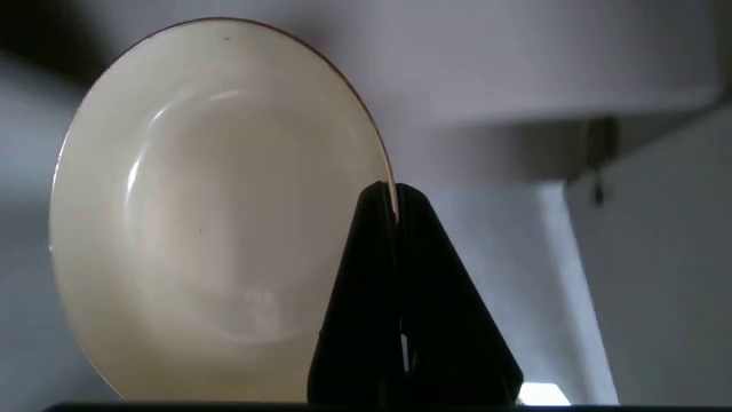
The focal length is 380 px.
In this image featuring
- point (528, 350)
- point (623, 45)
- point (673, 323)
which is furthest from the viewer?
point (528, 350)

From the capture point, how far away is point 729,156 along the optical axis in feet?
0.814

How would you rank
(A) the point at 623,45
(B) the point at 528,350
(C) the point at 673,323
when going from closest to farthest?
1. (A) the point at 623,45
2. (C) the point at 673,323
3. (B) the point at 528,350

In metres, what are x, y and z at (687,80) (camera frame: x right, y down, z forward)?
(0.209, -0.080, 0.240)

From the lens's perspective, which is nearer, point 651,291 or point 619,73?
point 619,73

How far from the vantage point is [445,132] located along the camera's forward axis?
58.6 cm

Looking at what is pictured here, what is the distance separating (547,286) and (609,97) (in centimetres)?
45.6

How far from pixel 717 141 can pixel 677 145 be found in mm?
39

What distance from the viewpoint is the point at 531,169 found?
54.8cm

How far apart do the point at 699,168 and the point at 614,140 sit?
0.380 ft

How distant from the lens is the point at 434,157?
58.3 centimetres

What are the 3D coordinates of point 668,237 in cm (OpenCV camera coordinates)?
(26.8, 2.9, 32.7)

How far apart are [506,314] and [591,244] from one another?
0.216 metres

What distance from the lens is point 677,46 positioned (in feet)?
0.781

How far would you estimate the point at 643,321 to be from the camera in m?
0.395

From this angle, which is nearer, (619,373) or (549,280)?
(619,373)

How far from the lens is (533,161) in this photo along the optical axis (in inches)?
21.56

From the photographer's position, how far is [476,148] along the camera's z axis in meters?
0.569

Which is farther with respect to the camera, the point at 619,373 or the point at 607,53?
the point at 619,373

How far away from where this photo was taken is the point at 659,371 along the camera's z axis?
38.5 centimetres

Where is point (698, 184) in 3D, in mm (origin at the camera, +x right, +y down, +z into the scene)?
(252, -15, 280)

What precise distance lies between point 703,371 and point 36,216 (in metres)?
0.894

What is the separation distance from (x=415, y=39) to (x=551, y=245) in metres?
0.491
